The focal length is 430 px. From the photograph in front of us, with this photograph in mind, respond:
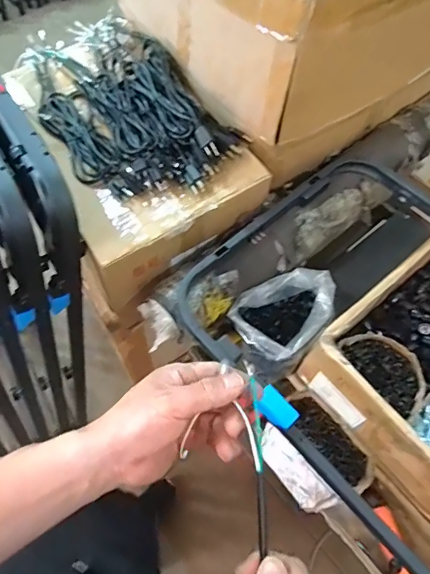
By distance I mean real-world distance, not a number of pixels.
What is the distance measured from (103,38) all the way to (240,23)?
39.1 cm

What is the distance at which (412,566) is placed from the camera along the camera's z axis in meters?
0.57

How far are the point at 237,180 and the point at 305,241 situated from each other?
170 mm

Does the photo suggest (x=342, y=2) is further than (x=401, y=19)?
No

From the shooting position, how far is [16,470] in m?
0.36

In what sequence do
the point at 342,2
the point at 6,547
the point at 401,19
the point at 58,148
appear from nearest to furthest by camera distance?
the point at 6,547 < the point at 342,2 < the point at 401,19 < the point at 58,148

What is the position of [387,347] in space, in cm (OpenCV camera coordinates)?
(30.6, 10.4, 81.6)

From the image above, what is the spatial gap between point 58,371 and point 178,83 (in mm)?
698

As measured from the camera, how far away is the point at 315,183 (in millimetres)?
803

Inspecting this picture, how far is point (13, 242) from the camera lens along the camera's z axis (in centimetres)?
62.9

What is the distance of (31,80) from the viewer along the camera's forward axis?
834 millimetres

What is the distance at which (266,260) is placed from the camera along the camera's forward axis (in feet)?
2.60

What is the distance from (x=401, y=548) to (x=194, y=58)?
816mm

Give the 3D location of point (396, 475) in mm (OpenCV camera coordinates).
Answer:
(297, 308, 765)

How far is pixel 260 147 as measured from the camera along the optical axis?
78.1 cm

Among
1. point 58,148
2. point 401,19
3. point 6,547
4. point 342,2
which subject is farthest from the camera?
point 58,148

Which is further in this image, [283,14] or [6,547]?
[283,14]

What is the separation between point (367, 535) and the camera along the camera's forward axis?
0.78 metres

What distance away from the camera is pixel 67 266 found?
0.71 metres

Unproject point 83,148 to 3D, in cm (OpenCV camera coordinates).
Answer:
(-24.2, -25.6, 75.9)

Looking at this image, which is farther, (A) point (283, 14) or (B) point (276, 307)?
(B) point (276, 307)

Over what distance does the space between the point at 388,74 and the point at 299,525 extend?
1233mm

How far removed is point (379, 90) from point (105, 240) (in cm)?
56.4
